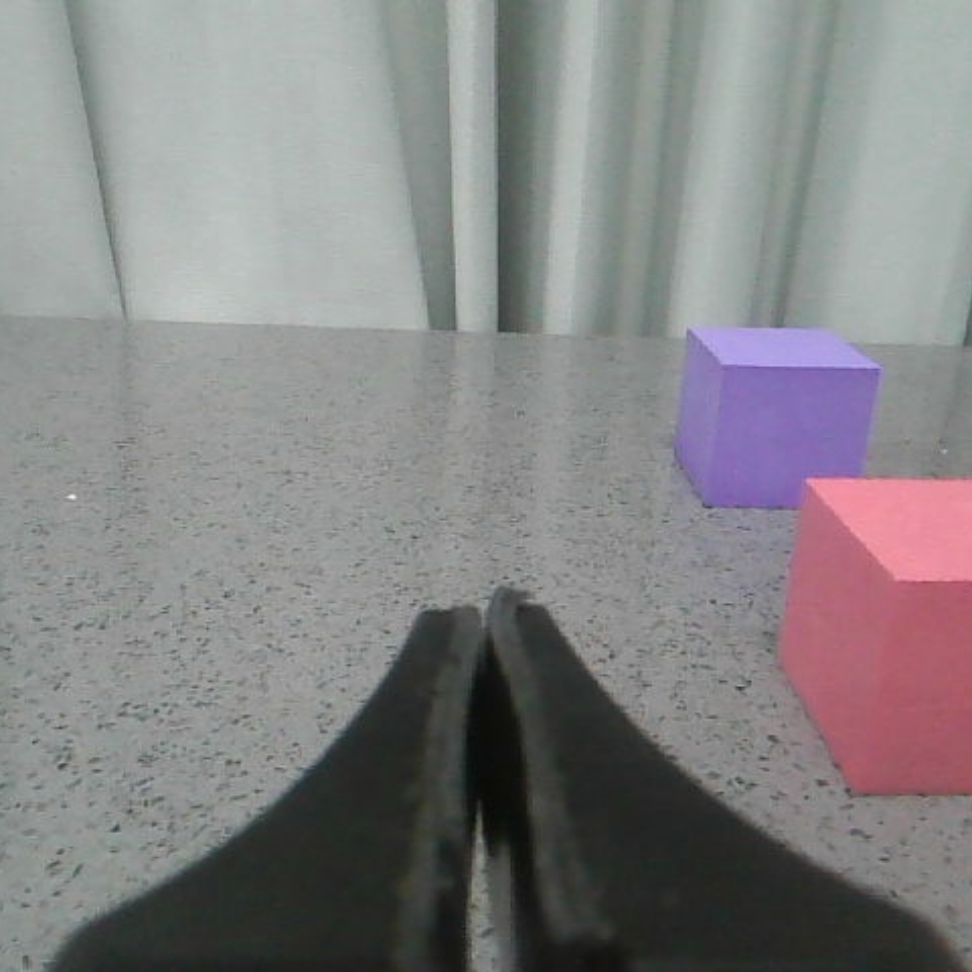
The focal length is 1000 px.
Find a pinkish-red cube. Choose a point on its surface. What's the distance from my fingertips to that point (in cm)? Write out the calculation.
Where the fingertips would meet: pixel (476, 728), depth ~ 11.6 cm
Pinkish-red cube: pixel (952, 638), depth ~ 22.9 cm
Forward = object depth - fingertip depth = 22.9 - 11.6 = 11.3 cm
Right of the fingertips ~ 10.8 cm
Down from the fingertips ~ 1.1 cm
Total distance = sqrt(forward**2 + right**2 + down**2) = sqrt(11.3**2 + 10.8**2 + 1.1**2) = 15.7 cm
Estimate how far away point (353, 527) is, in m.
0.373
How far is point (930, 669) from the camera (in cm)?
23.2
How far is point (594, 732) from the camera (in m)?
0.082
